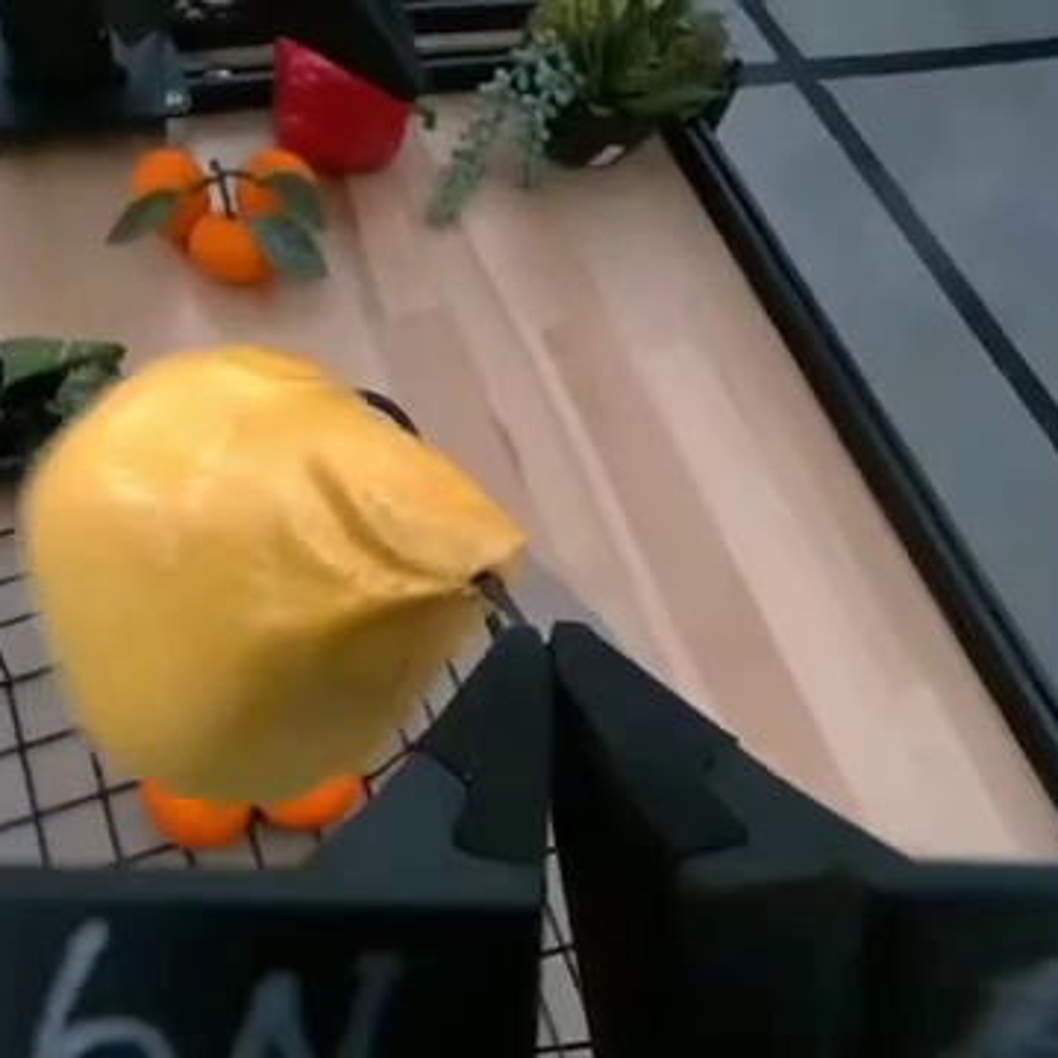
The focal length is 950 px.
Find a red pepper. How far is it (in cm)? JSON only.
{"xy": [342, 121], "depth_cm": 52.9}
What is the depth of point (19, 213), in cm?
50.3
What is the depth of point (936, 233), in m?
2.078
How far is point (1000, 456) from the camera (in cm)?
182.1
